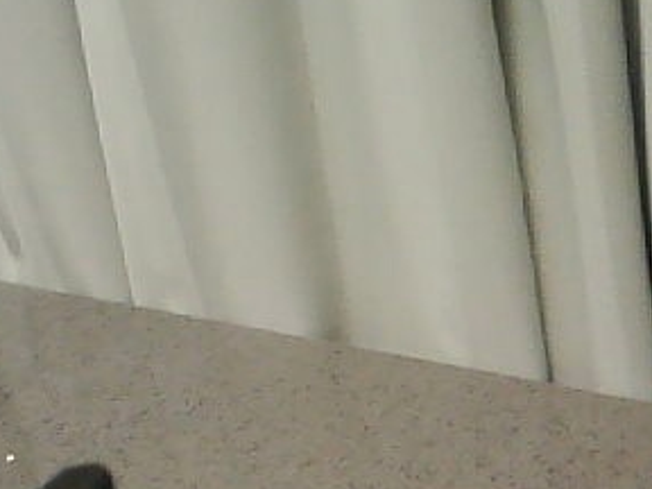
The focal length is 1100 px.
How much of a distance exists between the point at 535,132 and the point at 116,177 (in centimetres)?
34.5

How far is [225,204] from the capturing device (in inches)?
31.32

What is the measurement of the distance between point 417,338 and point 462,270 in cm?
8.0

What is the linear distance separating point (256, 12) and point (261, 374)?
24.3 cm

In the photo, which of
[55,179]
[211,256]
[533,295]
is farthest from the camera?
[55,179]

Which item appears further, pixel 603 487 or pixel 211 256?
pixel 211 256

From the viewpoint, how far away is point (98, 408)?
2.483 ft

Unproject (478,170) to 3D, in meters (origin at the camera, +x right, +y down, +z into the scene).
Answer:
(0.092, -0.044, 0.663)

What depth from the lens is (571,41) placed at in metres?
0.592

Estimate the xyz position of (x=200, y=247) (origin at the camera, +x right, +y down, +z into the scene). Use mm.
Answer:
(-93, 2, 827)

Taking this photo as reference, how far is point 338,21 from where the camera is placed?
715mm

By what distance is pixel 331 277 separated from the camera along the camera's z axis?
0.800 metres

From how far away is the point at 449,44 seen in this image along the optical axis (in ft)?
2.096

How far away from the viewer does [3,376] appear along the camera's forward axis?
822 mm

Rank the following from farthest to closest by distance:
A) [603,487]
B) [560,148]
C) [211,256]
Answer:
[211,256] → [560,148] → [603,487]

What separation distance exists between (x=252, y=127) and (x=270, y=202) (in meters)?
0.055

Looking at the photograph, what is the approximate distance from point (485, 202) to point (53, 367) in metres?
0.351

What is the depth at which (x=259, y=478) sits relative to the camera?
646mm

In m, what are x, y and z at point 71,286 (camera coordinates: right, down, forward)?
(-0.211, 0.035, 0.937)

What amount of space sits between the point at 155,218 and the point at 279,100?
0.498ft

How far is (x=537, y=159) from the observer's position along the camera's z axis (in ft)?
2.133

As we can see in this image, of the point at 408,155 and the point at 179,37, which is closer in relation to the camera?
the point at 408,155

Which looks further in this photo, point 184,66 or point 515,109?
point 184,66
